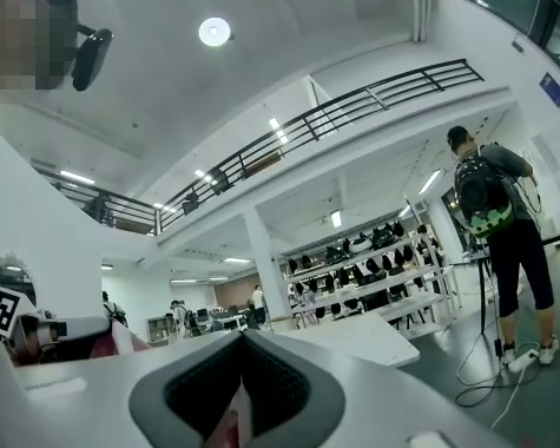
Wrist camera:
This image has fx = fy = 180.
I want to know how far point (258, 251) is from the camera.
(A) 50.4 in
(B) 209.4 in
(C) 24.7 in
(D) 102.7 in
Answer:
(D) 102.7 in
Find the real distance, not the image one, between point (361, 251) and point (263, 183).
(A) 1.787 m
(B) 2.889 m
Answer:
(A) 1.787 m
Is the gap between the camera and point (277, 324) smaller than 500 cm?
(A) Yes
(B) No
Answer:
(A) Yes
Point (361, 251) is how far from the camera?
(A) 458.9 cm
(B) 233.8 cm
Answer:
(B) 233.8 cm
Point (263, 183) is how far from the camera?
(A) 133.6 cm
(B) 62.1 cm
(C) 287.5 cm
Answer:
(C) 287.5 cm
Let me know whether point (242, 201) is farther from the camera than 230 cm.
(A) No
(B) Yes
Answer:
(B) Yes
